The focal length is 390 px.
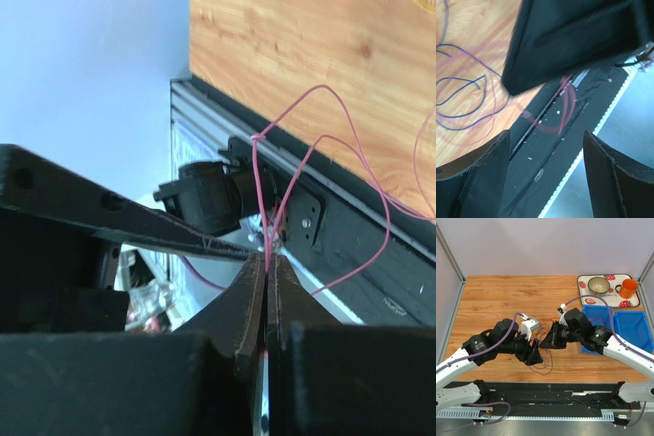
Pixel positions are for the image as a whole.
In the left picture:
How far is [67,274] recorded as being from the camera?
0.572ft

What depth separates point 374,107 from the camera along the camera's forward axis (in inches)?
13.67

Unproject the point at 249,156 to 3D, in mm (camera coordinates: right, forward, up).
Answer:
(44, 526, 83)

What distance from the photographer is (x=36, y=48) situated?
1.961 feet

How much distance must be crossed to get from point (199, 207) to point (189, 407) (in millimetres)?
397

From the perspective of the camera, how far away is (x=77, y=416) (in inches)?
1.25

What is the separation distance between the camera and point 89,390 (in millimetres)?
33

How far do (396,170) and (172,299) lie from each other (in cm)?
75.1

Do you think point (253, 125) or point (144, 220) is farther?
point (253, 125)

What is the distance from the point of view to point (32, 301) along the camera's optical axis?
0.161 meters

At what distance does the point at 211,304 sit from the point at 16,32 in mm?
620

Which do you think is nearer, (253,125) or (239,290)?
(239,290)

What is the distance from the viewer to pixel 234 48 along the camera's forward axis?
518mm

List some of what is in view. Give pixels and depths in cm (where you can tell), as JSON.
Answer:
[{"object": "black rail", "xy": [393, 272], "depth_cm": 37.5}, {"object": "pink cable", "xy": [255, 139]}]

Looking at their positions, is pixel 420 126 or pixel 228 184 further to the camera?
pixel 228 184

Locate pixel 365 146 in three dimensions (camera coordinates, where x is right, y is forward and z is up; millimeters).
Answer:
(145, 368, 70)

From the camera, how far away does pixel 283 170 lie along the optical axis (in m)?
0.486

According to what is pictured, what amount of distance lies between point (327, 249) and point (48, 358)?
17.42 inches
